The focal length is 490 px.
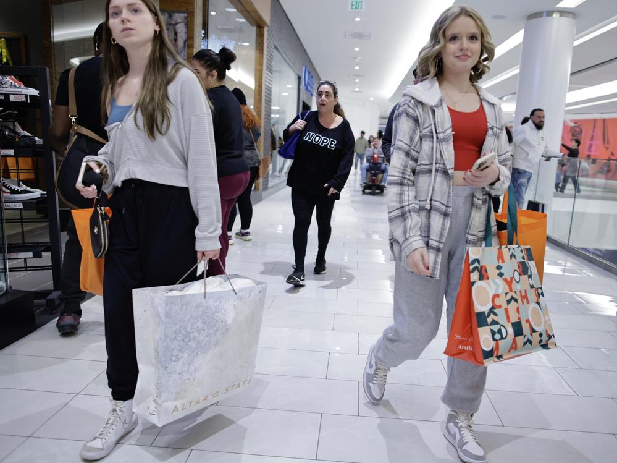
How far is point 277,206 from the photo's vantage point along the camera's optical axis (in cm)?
884

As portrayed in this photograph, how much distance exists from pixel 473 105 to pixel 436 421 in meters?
1.29

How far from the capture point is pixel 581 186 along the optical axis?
6.23m

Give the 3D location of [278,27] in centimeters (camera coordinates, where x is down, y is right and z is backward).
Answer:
(-433, -63, -1046)

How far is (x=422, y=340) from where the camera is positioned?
1858mm

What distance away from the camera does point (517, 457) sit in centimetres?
185

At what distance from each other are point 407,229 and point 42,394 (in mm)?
1728

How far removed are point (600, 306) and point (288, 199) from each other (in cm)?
706

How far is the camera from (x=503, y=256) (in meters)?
1.61

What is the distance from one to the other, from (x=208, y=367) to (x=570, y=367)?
6.89 feet

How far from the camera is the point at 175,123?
62.7 inches

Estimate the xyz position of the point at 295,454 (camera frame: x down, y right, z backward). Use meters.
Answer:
(0.82, -0.05, -1.80)

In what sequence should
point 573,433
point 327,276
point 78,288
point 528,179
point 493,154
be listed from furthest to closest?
point 528,179
point 327,276
point 78,288
point 573,433
point 493,154

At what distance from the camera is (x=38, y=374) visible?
233cm

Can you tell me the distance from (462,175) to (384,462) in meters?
1.06

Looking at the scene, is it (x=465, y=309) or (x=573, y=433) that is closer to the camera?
(x=465, y=309)

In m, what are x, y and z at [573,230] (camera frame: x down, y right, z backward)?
(-0.02, 3.28, -6.10)

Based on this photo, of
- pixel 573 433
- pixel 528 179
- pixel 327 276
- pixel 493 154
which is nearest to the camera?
pixel 493 154

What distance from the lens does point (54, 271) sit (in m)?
3.18

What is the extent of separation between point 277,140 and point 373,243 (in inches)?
249

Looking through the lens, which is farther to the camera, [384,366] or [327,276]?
[327,276]

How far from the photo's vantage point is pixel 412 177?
68.0 inches

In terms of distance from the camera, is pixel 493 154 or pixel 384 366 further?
pixel 384 366
